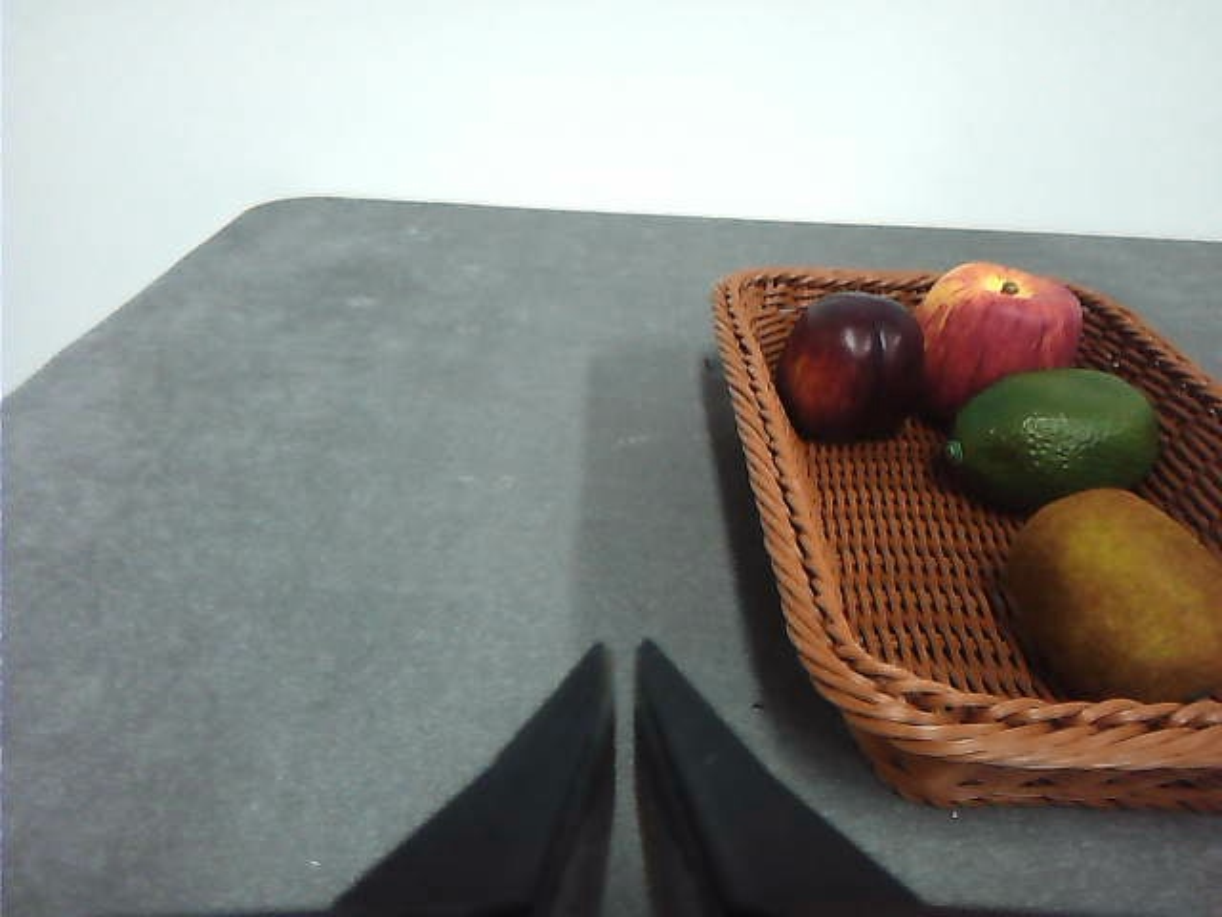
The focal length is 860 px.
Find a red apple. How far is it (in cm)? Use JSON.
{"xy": [997, 329], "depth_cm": 36.6}
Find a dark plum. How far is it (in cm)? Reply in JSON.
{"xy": [850, 363], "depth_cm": 36.5}
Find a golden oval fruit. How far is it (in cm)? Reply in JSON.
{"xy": [1117, 593], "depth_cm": 24.9}
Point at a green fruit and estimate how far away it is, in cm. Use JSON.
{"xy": [1054, 434], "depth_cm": 32.6}
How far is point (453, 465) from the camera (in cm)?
38.0
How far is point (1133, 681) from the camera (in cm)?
24.3
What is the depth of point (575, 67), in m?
0.649
